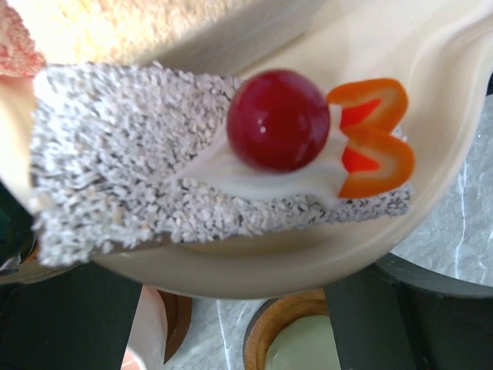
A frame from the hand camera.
The TCP must translate sideways to align with the brown saucer at column 276, row 314, by 30 millimeters to the right.
Measured from the camera, the brown saucer at column 276, row 314 is 235 millimeters away.
